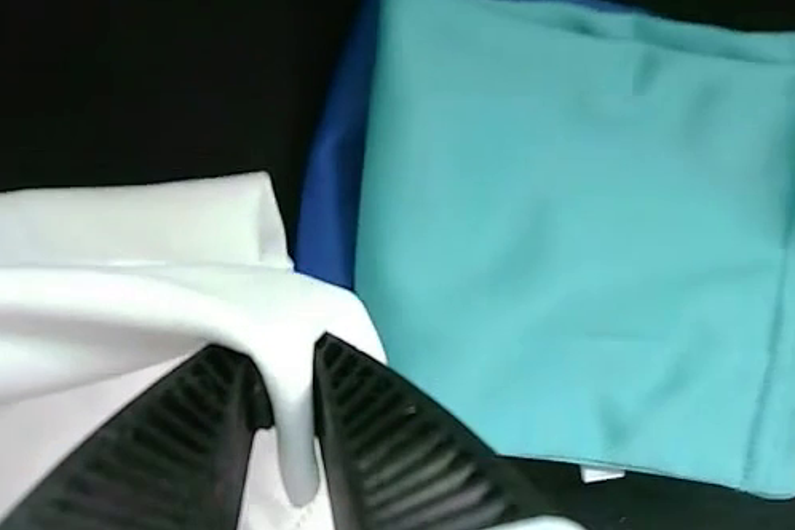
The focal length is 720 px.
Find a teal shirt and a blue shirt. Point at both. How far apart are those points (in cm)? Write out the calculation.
Teal shirt: at (581, 224), depth ≈ 22.8 cm
Blue shirt: at (342, 160), depth ≈ 23.7 cm
Difference in the image plane ≈ 7.9 cm
Depth difference = 23.7 - 22.8 = 0.9 cm
Straight-line distance = sqrt(difference in the image plane^2 + depth difference^2) = sqrt(7.9^2 + 0.9^2) = 8.0 cm
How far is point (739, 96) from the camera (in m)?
0.23
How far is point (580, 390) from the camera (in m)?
0.23
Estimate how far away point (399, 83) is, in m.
0.22
